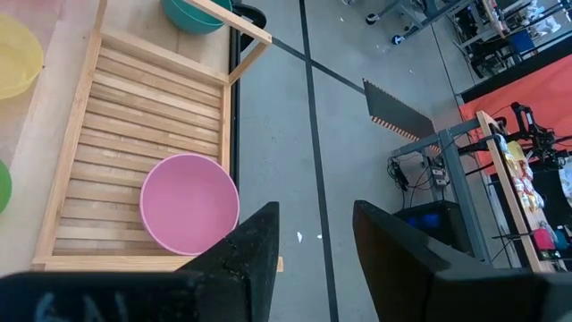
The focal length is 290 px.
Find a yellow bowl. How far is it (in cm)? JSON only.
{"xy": [21, 47], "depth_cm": 39.3}
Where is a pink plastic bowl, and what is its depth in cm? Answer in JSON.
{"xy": [189, 207], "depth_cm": 47.2}
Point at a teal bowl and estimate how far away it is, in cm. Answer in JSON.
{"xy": [197, 22], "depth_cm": 56.0}
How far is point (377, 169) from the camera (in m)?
2.545
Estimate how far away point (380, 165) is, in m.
2.601
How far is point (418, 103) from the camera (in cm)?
371.5
